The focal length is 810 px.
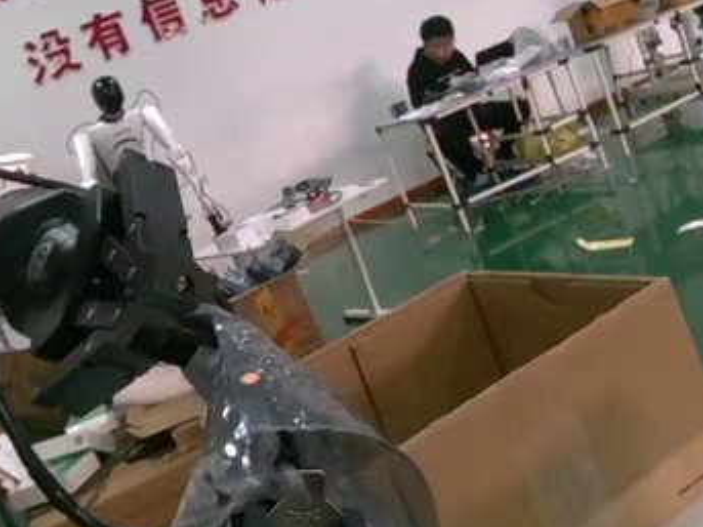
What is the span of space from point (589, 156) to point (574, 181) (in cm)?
36.7

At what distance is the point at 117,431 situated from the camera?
1.984 metres

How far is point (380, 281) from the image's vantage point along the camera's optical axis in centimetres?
414.2

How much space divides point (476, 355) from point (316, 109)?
4.424 meters

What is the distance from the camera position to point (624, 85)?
16.776 feet

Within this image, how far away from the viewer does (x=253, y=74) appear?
493.3 centimetres

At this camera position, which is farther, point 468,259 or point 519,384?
point 468,259

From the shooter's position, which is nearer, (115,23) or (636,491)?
(636,491)

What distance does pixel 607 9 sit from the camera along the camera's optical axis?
453.2cm

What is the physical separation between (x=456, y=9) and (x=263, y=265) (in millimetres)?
3748

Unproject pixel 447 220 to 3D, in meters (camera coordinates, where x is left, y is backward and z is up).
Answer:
(-0.554, -4.835, 0.255)

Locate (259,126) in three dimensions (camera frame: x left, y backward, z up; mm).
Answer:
(579, -4973, 857)

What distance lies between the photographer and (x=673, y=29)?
520.8 centimetres

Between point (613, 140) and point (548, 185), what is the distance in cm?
63.3

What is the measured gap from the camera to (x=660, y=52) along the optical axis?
518.6 cm

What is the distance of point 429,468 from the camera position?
52.1cm

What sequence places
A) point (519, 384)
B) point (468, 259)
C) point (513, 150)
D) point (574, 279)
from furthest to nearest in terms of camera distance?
point (513, 150), point (468, 259), point (574, 279), point (519, 384)

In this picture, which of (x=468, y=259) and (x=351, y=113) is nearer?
(x=468, y=259)

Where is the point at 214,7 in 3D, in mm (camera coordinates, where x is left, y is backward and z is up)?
(839, -4814, 1568)

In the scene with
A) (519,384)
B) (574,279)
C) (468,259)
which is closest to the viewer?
(519,384)

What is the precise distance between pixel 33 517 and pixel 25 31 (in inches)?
135.29

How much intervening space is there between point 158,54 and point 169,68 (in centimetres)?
10.4

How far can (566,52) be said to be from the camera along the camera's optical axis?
179.80 inches
